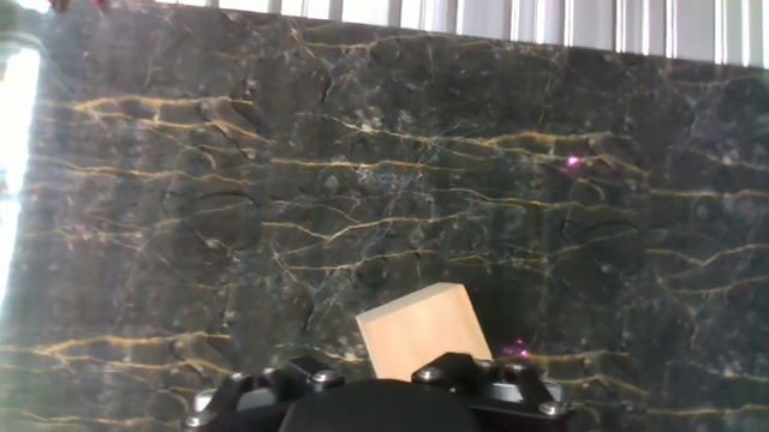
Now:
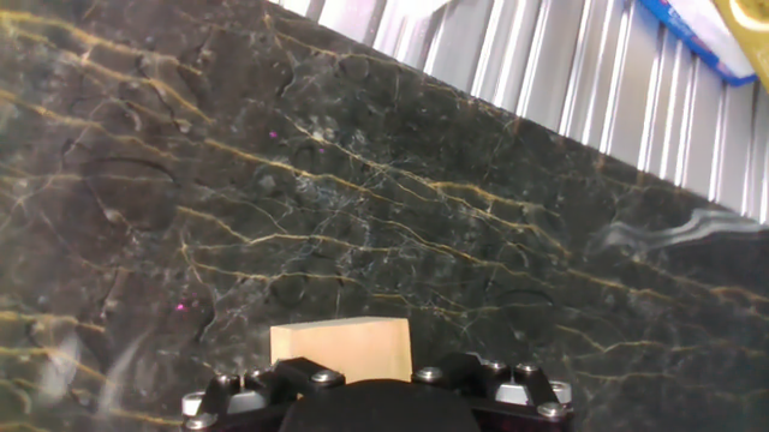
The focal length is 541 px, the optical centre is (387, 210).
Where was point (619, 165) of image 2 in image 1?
[691, 65]
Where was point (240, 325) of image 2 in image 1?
[338, 311]
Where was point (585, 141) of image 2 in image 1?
[646, 46]
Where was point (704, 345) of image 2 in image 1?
out of view
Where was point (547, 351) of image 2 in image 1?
[639, 277]
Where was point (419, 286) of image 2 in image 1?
[494, 242]
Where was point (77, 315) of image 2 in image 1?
[205, 329]
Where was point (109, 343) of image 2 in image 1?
[236, 346]
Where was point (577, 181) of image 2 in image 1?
[644, 96]
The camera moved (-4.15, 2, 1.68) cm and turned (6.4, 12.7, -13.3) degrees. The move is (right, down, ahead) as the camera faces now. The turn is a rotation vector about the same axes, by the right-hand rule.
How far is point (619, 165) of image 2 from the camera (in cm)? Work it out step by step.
In image 1: (691, 65)
Lens distortion: small
With the camera's turn undone = (691, 65) rotated by (-6.4, -12.7, 13.3) degrees = (561, 191)
Parallax in x = 561 − 619 = -58 px
Pixels from centre = 561 − 387 = 174 px
Depth = (focal length × move right − pixels from centre × move ahead) / parallax = (541 × (-4.15) − 174 × 1.68) / (-58) = (-2245.15 − 292.32) / (-58) = -2537.47 / (-58) = 43.7 cm
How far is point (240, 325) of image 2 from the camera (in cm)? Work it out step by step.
In image 1: (338, 311)
Lens distortion: small
With the camera's turn undone = (338, 311) rotated by (-6.4, -12.7, 13.3) degrees = (179, 352)
Parallax in x = 179 − 240 = -61 px
Pixels from centre = 179 − 387 = -208 px
Depth = (focal length × move right − pixels from centre × move ahead) / parallax = (541 × (-4.15) − (-208) × 1.68) / (-61) = (-2245.15 − (-349.44)) / (-61) = -1895.71 / (-61) = 31.1 cm
